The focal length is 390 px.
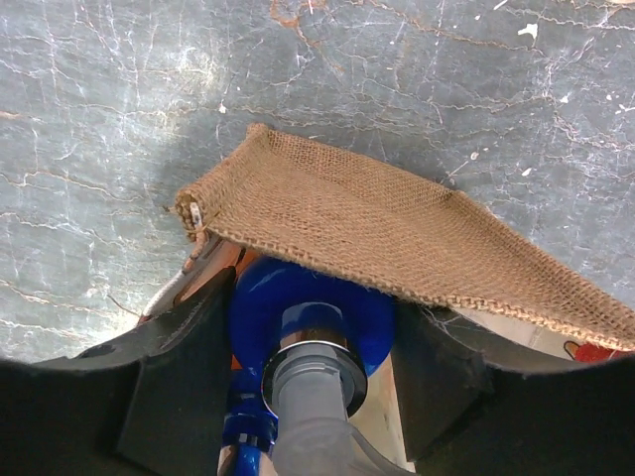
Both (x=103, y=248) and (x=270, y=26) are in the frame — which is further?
(x=103, y=248)

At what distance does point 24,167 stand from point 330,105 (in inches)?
7.50

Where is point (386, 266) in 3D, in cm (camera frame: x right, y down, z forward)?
(2.0, 0.8, 11.3)

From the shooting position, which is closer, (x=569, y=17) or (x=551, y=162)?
(x=569, y=17)

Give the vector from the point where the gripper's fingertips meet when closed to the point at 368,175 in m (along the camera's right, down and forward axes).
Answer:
(0.030, -0.052, 0.063)

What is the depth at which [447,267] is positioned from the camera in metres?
0.128

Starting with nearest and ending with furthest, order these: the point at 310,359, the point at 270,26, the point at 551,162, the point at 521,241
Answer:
the point at 310,359 → the point at 521,241 → the point at 270,26 → the point at 551,162

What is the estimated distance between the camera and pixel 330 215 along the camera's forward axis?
13.5 cm

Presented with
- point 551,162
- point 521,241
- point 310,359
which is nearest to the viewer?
point 310,359

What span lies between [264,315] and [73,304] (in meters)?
0.220

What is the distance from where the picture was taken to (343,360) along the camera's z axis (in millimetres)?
100

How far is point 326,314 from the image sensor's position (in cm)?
11.2

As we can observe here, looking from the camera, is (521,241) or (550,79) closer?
(521,241)

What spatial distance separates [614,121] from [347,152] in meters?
0.163

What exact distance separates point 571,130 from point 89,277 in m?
0.325

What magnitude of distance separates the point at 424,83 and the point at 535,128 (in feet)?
0.246

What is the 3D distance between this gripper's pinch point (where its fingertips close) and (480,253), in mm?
67

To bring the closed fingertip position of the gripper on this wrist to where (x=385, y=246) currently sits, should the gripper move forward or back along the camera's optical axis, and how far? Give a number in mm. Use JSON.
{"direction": "back", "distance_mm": 22}

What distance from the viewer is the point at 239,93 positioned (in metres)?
0.222

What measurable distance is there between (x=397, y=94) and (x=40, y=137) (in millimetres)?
213

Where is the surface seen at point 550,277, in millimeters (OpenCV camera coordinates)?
(83, 13, 136)

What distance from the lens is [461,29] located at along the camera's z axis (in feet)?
0.698

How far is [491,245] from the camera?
0.543ft

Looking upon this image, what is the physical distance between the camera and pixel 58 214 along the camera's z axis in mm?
246

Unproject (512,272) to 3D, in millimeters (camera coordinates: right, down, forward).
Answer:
(70, 12, 138)

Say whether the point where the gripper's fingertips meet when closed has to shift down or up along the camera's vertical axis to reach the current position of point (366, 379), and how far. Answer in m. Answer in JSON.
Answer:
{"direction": "down", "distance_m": 0.021}

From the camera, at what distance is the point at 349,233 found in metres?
0.127
